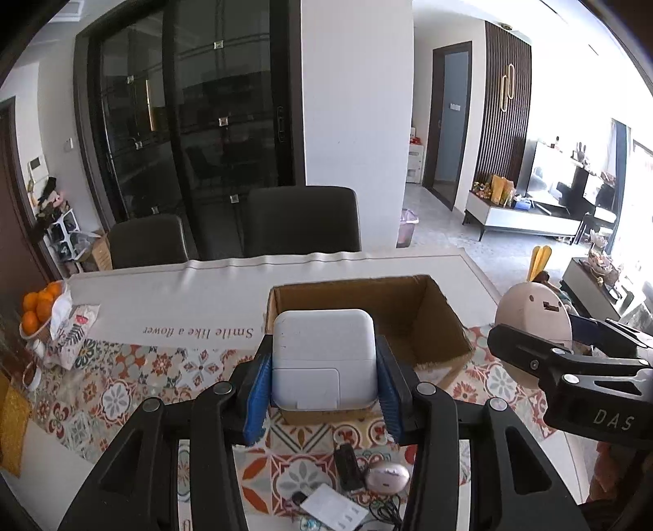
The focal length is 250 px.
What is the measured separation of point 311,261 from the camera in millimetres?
638

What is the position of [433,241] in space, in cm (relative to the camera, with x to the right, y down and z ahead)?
(98.4, -32.6, 209.4)

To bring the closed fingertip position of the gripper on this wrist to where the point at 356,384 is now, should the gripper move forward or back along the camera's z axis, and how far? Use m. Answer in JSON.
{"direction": "back", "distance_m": 0.040}

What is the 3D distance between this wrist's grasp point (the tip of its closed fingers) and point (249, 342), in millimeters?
352

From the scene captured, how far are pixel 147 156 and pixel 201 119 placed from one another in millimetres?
484

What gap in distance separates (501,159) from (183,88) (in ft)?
9.31

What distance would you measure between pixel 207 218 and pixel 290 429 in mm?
1539

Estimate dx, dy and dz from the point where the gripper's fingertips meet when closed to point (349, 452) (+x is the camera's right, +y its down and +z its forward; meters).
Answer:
(0.032, 0.184, 0.128)

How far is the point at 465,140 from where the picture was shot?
2.06 m

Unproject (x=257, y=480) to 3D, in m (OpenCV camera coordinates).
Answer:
(-0.091, 0.278, 0.252)

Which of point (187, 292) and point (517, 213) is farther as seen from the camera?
point (517, 213)

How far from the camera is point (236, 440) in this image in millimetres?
59

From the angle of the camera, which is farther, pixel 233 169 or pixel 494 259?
pixel 494 259

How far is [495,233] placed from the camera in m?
2.26

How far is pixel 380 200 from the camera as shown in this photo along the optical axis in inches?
57.17

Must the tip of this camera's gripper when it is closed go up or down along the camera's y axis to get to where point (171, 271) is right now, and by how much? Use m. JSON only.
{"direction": "up", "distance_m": 0.052}

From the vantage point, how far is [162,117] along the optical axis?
1.06 meters

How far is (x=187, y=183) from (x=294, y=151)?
721 mm

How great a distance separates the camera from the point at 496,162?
1.95m

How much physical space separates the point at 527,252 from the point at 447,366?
2.68 metres

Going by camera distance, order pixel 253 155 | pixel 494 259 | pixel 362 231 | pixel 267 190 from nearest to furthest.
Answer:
1. pixel 267 190
2. pixel 253 155
3. pixel 362 231
4. pixel 494 259

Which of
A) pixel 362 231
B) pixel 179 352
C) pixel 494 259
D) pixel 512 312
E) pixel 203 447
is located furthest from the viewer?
pixel 494 259

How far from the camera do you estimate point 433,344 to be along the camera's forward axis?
1.144 ft

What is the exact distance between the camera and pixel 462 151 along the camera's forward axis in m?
2.17

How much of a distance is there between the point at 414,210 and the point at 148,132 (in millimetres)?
2616

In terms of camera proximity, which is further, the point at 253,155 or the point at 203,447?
the point at 253,155

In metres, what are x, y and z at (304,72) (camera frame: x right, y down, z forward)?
(-0.098, -1.027, 0.941)
